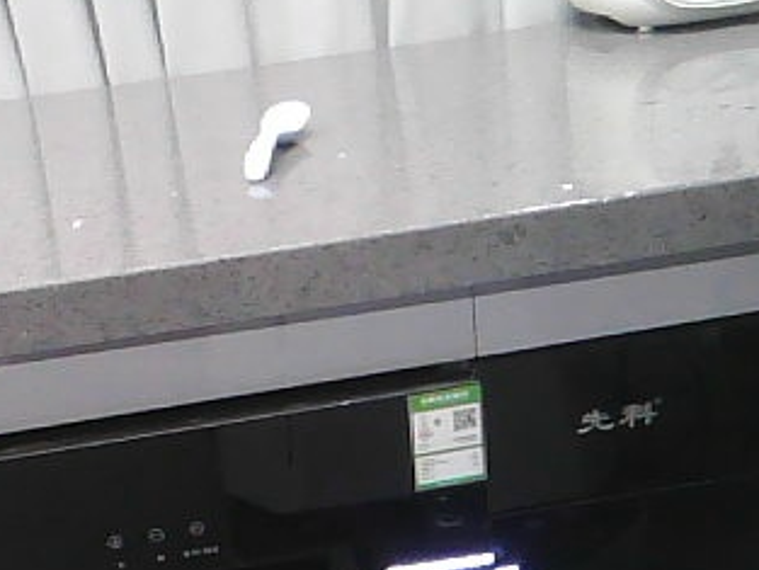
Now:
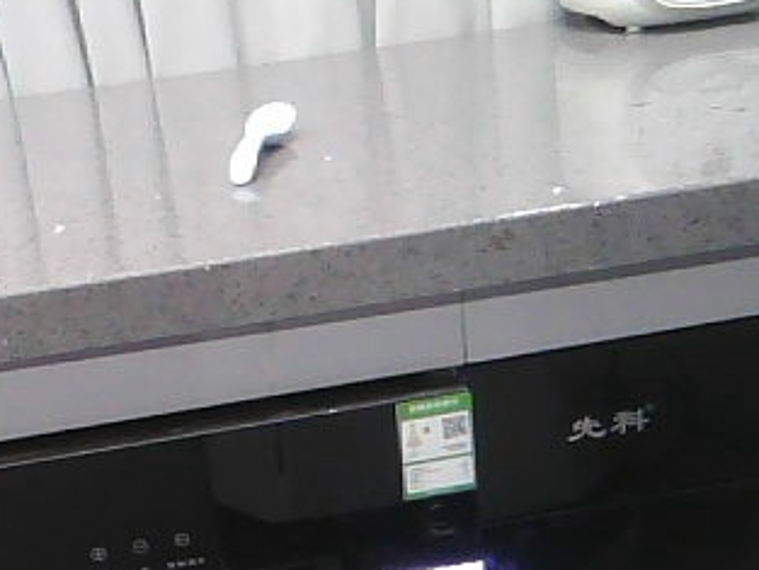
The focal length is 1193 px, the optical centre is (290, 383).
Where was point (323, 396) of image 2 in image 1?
[335, 389]
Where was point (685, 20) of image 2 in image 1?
[695, 20]
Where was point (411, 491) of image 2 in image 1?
[422, 481]
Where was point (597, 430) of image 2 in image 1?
[606, 423]
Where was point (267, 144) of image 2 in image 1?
[282, 141]
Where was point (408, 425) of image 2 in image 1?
[419, 417]
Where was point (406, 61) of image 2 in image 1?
[418, 61]
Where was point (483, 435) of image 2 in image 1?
[493, 427]
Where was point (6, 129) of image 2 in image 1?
[23, 128]
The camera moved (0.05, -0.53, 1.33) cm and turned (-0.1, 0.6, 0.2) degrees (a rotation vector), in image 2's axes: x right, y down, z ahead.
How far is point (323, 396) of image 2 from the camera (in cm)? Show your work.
Match in image 1: (335, 389)
Lens distortion: small
With the camera's turn undone = (335, 389) rotated by (0.1, -0.6, -0.2) degrees = (323, 387)
Shift in y = 387 - 396 = -9 px, too small to triangulate
Depth by eye ≈ 69.6 cm
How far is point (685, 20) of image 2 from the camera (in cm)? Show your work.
Match in image 1: (695, 20)
Lens distortion: small
With the camera's turn undone = (695, 20) rotated by (0.1, -0.6, -0.2) degrees = (680, 18)
Shift in x = 680 - 685 = -5 px, too small to triangulate
Depth by eye ≈ 109.2 cm
